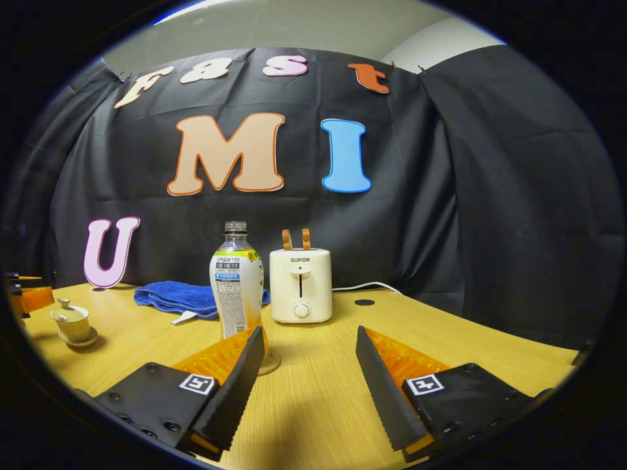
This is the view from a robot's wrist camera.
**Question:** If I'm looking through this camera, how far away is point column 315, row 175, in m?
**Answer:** Point column 315, row 175 sits about 0.652 m away.

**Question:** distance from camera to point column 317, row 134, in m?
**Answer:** Estimated at 0.658 m.

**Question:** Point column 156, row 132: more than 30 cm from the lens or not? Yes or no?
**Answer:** yes

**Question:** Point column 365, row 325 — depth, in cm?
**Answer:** I'd estimate 37.3 cm.

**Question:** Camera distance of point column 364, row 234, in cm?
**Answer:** It's 64.0 cm away.

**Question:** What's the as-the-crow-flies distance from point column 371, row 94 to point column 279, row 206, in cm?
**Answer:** That's roughly 71.3 cm.

